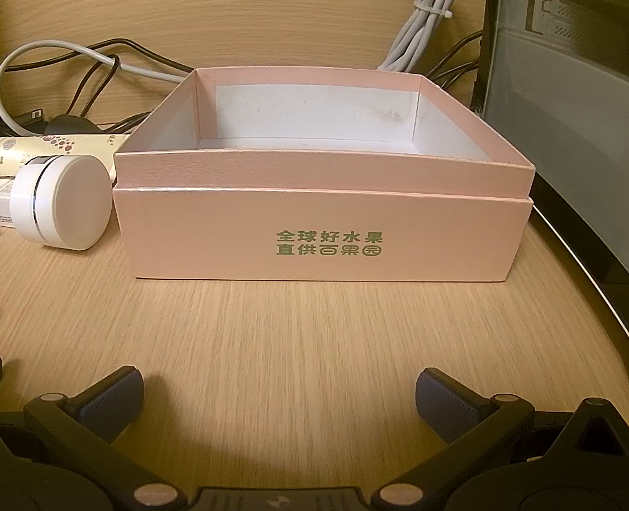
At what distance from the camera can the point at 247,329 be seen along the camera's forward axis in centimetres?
17.4

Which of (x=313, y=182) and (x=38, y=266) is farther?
(x=38, y=266)

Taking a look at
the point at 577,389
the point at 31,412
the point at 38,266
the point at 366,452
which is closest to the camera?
the point at 31,412

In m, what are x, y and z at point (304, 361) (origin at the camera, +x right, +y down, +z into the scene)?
(-0.004, 0.042, 0.163)

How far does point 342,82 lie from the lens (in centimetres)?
32.1

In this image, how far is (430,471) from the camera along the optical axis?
0.063 metres

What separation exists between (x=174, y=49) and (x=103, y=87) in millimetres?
78

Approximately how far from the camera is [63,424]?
0.221 feet

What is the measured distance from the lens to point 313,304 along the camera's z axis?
7.42 inches

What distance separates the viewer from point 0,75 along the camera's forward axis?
280mm

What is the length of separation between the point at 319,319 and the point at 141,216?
9.2cm

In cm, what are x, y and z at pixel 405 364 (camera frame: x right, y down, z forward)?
(3.8, 4.4, 16.3)

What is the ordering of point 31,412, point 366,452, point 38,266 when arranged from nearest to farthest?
point 31,412 < point 366,452 < point 38,266

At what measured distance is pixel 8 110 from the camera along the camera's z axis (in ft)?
1.189

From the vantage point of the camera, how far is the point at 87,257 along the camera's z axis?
0.684 ft

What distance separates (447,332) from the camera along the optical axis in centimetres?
17.9

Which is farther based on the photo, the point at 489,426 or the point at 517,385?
the point at 517,385

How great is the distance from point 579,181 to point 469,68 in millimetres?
197

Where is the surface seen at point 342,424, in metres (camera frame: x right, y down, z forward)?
(0.011, 0.060, 0.140)

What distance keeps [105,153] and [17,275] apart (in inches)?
3.79

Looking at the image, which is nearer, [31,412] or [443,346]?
[31,412]

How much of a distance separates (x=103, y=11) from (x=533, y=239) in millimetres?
421

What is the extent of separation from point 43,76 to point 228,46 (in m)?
0.208
